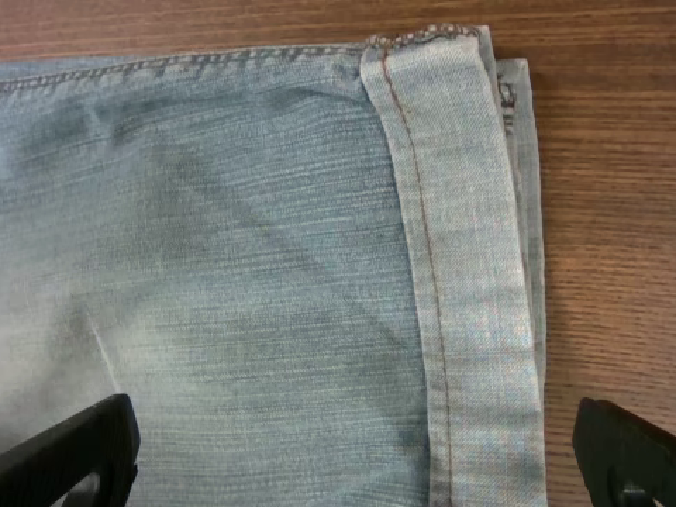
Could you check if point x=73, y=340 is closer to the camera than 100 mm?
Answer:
no
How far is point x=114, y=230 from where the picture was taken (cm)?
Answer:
18.6 cm
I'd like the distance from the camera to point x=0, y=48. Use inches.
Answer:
7.8 in
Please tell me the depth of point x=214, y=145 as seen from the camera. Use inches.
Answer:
6.8 in
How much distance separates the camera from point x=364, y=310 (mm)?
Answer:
160 mm
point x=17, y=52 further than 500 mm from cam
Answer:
no
